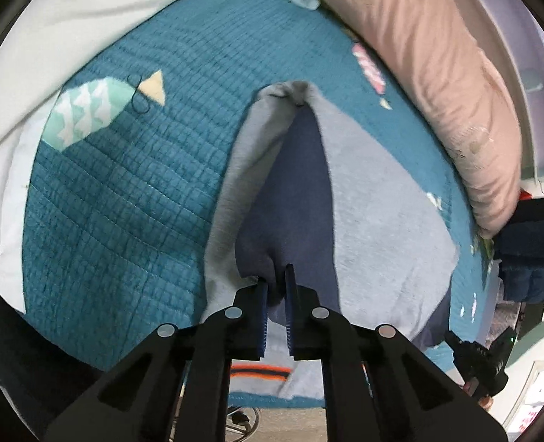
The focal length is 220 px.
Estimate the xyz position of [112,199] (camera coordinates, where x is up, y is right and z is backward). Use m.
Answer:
(0.015, -0.118, -0.128)

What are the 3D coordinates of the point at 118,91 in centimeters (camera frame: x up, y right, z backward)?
(10.9, -13.1, -12.3)

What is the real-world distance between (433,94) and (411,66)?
7.1 centimetres

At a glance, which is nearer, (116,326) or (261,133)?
(116,326)

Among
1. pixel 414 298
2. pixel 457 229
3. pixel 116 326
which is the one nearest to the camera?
pixel 116 326

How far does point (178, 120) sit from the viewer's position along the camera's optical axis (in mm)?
151

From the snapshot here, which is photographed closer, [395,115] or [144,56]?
[144,56]

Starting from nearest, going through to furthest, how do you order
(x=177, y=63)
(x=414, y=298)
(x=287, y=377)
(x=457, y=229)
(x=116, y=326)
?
(x=116, y=326) → (x=177, y=63) → (x=287, y=377) → (x=414, y=298) → (x=457, y=229)

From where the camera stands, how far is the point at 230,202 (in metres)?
0.166

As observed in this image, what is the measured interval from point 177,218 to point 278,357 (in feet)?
0.510

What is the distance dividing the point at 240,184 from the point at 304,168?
5.3 centimetres

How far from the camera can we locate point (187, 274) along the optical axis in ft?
0.501

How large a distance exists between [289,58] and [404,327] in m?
0.422

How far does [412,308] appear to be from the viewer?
0.911 ft

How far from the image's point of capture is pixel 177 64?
0.146 m

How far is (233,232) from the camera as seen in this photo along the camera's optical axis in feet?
0.538

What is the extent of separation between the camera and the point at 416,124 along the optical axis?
13.29 inches

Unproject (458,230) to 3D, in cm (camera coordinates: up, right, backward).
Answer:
(-3.0, 51.0, -42.6)

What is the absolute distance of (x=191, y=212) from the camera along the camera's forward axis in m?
0.156

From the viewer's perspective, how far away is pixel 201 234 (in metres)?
0.159

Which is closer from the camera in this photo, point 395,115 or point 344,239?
point 344,239

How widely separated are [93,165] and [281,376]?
255 millimetres

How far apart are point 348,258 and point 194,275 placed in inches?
6.08
